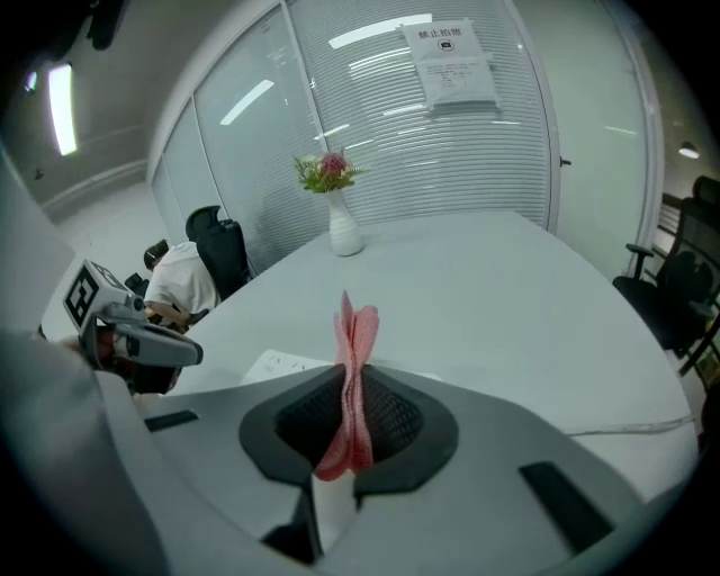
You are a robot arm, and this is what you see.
The segment joining the surface at (x=219, y=199) and the surface at (x=387, y=303) has a length of one hundred seventy-eight centimetres.
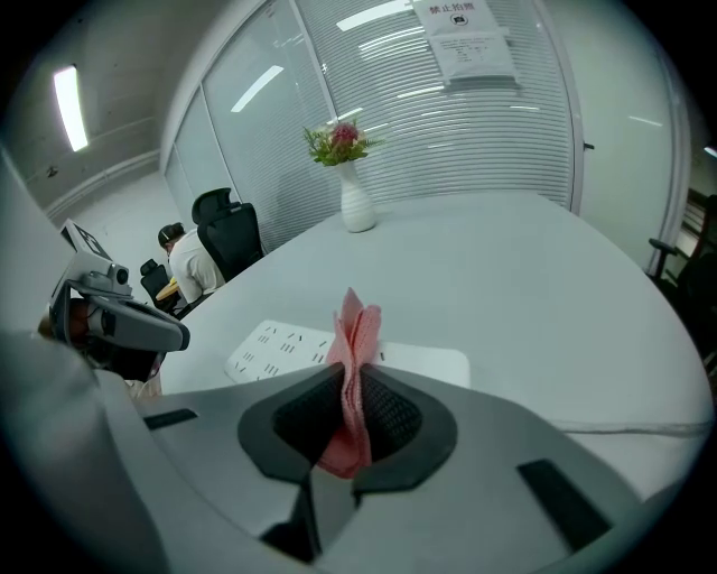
The segment joining the surface at (x=464, y=173) and the surface at (x=318, y=197) has a length of eighty-two centimetres.
